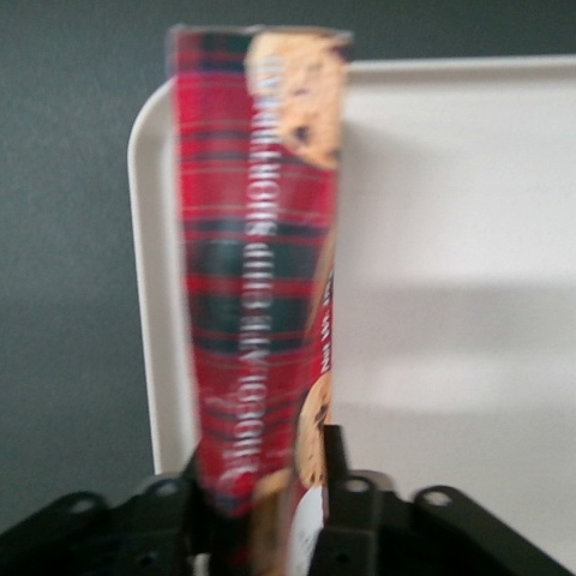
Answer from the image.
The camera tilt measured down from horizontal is 84 deg.
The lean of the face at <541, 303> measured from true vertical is 90 deg.
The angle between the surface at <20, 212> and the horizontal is 0 deg.
